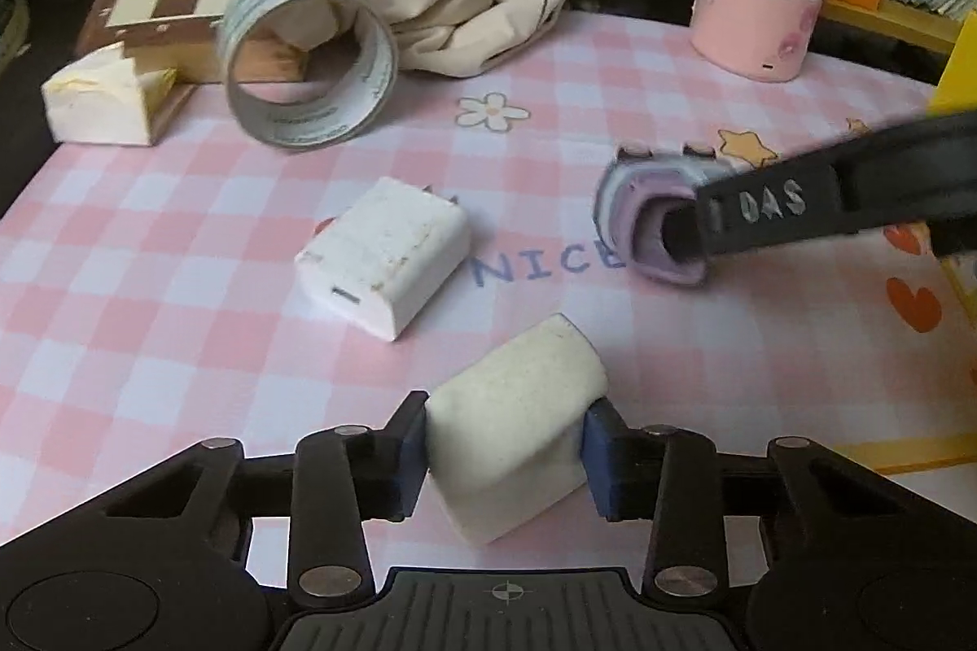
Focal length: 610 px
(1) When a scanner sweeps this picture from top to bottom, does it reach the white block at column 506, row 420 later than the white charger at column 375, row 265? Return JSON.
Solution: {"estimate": "yes"}
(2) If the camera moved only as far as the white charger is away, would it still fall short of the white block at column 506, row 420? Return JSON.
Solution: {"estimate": "no"}
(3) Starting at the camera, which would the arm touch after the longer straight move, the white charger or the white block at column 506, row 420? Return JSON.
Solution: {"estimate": "the white charger"}
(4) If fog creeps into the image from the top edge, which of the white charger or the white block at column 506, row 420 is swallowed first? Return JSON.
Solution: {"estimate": "the white charger"}
